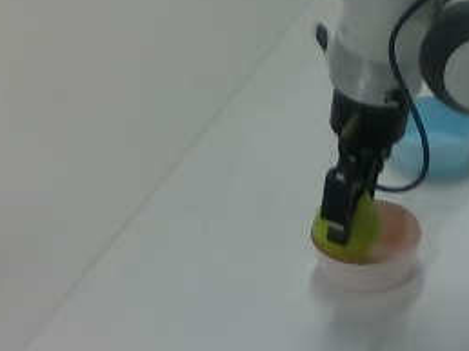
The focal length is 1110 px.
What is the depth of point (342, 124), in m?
1.030
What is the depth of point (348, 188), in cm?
102.9
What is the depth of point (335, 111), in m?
1.034
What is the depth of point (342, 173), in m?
1.036
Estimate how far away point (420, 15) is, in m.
0.938
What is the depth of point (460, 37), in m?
0.849
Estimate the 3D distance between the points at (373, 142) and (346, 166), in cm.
3.5
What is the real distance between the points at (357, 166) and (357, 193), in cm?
3.7
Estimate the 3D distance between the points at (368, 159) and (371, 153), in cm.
0.9
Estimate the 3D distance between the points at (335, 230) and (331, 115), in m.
0.119
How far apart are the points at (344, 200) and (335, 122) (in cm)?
7.4
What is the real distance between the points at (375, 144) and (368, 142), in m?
0.007
